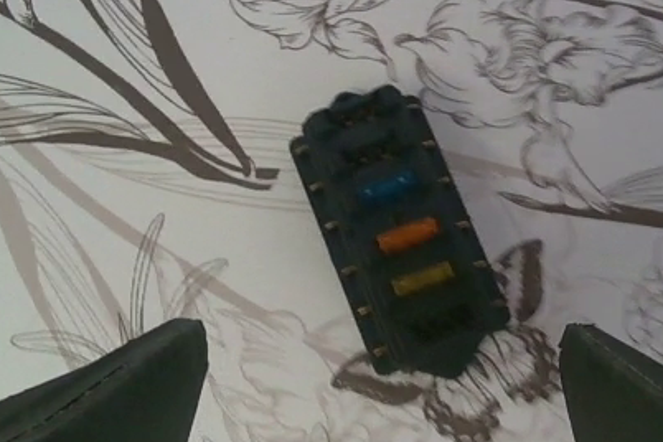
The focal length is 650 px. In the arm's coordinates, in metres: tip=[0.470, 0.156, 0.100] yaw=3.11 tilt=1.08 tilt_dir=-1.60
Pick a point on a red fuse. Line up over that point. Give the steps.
Red fuse: at (414, 233)
Where the gripper would land: (377, 355)
Error right in the picture ≈ 0.013 m
Error up in the picture ≈ 0.037 m
Picture right, in the arm's axes = (cos(yaw), sin(yaw)) = (cos(3.11), sin(3.11)) = (-1.000, 0.032)
Picture up, in the arm's axes = (-sin(yaw), cos(yaw)) = (-0.032, -1.000)
Move = error right × picture right + error up × picture up = 0.013 × (-1.000, 0.032) + 0.037 × (-0.032, -1.000) = (-0.014, -0.037) m
Goal = tip + move = (0.470, 0.156) + (-0.014, -0.037) = (0.456, 0.119) m
Distance to move = √((-0.014)² + (-0.037)²) = 0.040 m
Already lined up (within 0.02 m)? 0.040 ≥ 0.02, so no
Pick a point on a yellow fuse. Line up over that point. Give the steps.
Yellow fuse: at (437, 274)
Where the gripper would land: (377, 355)
Error right in the picture ≈ 0.020 m
Error up in the picture ≈ 0.024 m
Picture right, in the arm's axes = (cos(yaw), sin(yaw)) = (cos(3.11), sin(3.11)) = (-1.000, 0.032)
Picture up, in the arm's axes = (-sin(yaw), cos(yaw)) = (-0.032, -1.000)
Move = error right × picture right + error up × picture up = 0.020 × (-1.000, 0.032) + 0.024 × (-0.032, -1.000) = (-0.021, -0.023) m
Goal = tip + move = (0.470, 0.156) + (-0.021, -0.023) = (0.449, 0.133) m
Distance to move = √((-0.021)² + (-0.023)²) = 0.031 m
Already lined up (within 0.02 m)? 0.031 ≥ 0.02, so no
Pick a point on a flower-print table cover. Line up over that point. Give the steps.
Flower-print table cover: at (657, 51)
Where the gripper would land: (377, 355)
Error right in the picture ≈ 0.109 m
Error up in the picture ≈ 0.119 m
Picture right, in the arm's axes = (cos(yaw), sin(yaw)) = (cos(3.11), sin(3.11)) = (-1.000, 0.032)
Picture up, in the arm's axes = (-sin(yaw), cos(yaw)) = (-0.032, -1.000)
Move = error right × picture right + error up × picture up = 0.109 × (-1.000, 0.032) + 0.119 × (-0.032, -1.000) = (-0.113, -0.116) m
Goal = tip + move = (0.470, 0.156) + (-0.113, -0.116) = (0.357, 0.040) m
Distance to move = √((-0.113)² + (-0.116)²) = 0.162 m
Already lined up (within 0.02 m)? 0.162 ≥ 0.02, so no
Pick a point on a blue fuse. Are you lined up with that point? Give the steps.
Blue fuse: at (381, 192)
Where the gripper would land: (377, 355)
Error right in the picture ≈ 0.002 m
Error up in the picture ≈ 0.051 m
Picture right, in the arm's axes = (cos(yaw), sin(yaw)) = (cos(3.11), sin(3.11)) = (-1.000, 0.032)
Picture up, in the arm's axes = (-sin(yaw), cos(yaw)) = (-0.032, -1.000)
Move = error right × picture right + error up × picture up = 0.002 × (-1.000, 0.032) + 0.051 × (-0.032, -1.000) = (-0.004, -0.051) m
Goal = tip + move = (0.470, 0.156) + (-0.004, -0.051) = (0.466, 0.105) m
Distance to move = √((-0.004)² + (-0.051)²) = 0.051 m
Lined up (within 0.02 m)? 0.051 ≥ 0.02, so no
